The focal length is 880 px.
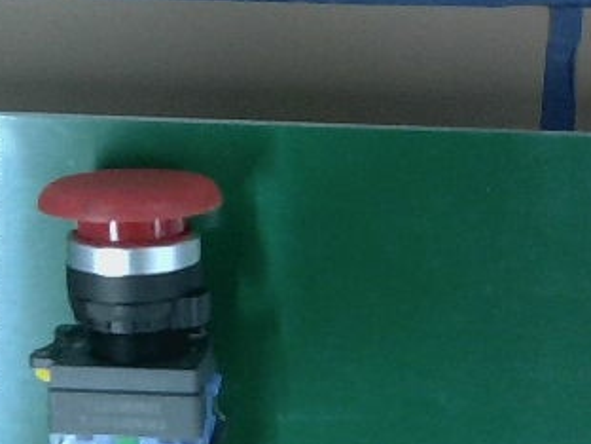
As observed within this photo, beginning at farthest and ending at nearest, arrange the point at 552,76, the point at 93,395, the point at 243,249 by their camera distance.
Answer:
1. the point at 552,76
2. the point at 243,249
3. the point at 93,395

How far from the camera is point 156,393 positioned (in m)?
0.18

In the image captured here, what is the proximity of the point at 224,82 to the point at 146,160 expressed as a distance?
0.251 ft

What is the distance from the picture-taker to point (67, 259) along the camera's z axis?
192mm

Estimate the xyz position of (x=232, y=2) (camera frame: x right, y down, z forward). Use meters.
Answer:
(-0.020, -0.068, 0.274)

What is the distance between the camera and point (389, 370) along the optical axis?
210 mm

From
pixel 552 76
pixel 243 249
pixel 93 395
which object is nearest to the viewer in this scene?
pixel 93 395

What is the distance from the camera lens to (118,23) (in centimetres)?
27.5

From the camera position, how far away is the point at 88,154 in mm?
206

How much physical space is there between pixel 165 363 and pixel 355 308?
0.159 ft

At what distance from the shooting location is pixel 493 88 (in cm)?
27.3

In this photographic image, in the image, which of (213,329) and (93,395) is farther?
(213,329)

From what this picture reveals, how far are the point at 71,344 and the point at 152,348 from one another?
0.067 feet

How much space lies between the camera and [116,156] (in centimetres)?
20.6

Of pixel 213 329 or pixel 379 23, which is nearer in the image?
pixel 213 329

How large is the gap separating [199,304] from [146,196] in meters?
0.03

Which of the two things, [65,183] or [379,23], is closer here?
[65,183]

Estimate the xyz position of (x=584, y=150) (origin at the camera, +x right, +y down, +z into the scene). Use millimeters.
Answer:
(65, -16, 202)

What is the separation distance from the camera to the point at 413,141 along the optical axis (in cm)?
20.3

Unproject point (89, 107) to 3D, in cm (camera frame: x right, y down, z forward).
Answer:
(-6.5, -3.6, 27.7)

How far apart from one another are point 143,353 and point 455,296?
0.242 ft

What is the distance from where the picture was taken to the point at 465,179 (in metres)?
0.20
